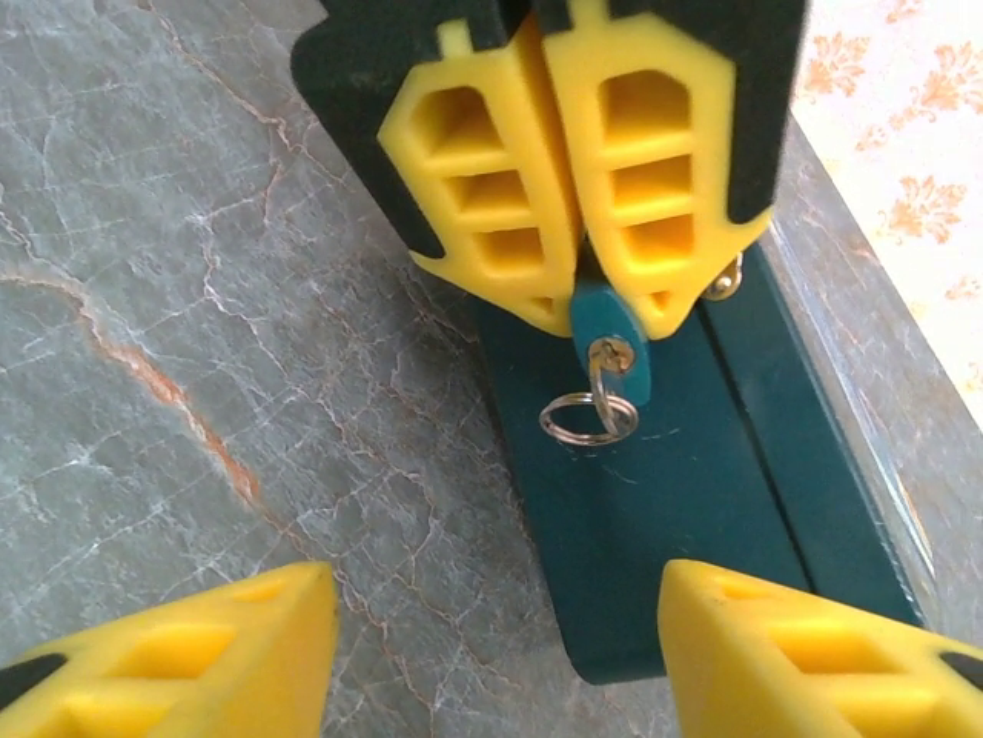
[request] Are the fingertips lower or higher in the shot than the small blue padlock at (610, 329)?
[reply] Lower.
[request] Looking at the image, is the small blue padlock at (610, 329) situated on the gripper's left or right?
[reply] Right.
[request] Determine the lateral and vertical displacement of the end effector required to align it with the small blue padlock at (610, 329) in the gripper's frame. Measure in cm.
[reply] 1.9 cm to the right; 3.3 cm up.
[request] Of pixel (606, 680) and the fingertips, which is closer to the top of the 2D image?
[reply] The fingertips.
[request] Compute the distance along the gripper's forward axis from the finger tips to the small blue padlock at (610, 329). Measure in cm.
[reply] Approx. 2.7 cm.
